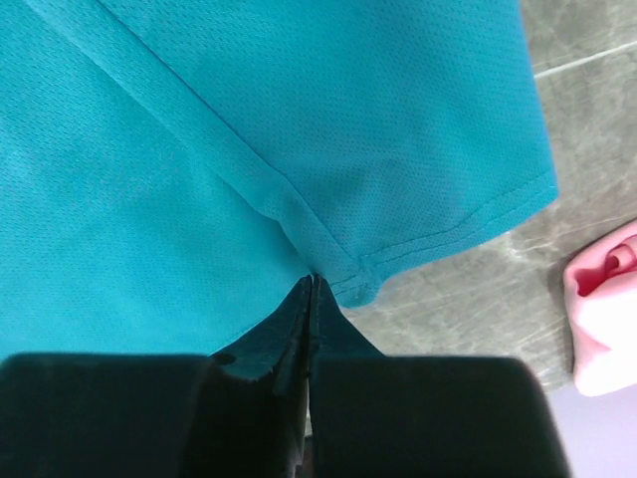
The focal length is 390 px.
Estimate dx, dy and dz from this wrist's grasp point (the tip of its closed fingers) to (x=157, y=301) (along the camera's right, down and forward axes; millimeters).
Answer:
(-61, 7, 3)

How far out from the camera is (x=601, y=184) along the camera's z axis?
0.173 m

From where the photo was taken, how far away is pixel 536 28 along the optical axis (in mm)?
113

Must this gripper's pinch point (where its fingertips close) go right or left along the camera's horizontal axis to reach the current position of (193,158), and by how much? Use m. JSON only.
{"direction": "left", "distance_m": 0.033}

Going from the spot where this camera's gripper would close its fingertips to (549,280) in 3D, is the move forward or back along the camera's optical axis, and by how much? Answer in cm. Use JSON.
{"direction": "forward", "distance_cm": 7.4}

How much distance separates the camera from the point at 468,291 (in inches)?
8.25

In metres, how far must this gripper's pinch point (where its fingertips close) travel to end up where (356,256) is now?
0.021

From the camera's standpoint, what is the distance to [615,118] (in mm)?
145

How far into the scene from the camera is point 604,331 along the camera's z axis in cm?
21.9

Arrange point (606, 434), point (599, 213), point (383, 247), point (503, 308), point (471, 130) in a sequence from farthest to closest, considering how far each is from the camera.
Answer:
point (606, 434) → point (503, 308) → point (599, 213) → point (383, 247) → point (471, 130)

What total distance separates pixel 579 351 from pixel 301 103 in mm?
277

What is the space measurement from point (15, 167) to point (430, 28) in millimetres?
115

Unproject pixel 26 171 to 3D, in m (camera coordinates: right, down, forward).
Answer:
(-0.081, -0.018, 0.105)

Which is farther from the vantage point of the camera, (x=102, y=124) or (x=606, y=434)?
(x=606, y=434)

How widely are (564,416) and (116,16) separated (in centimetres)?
49.5

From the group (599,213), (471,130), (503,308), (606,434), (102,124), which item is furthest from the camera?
(606,434)

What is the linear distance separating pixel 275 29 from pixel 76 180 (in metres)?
0.069

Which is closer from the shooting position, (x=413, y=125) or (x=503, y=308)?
(x=413, y=125)

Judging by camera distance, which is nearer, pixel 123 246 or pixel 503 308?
pixel 123 246

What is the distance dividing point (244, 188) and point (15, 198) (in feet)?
0.210

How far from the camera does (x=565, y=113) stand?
0.453ft

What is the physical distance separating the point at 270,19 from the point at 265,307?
0.370 ft

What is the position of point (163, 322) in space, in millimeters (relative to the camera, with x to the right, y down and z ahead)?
(-67, 35, 162)

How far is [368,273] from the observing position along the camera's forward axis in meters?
0.157

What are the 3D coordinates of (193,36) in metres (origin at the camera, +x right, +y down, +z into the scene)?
(-0.031, -0.047, 0.091)

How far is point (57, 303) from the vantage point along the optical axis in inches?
5.55

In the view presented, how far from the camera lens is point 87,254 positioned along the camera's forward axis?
0.129 m
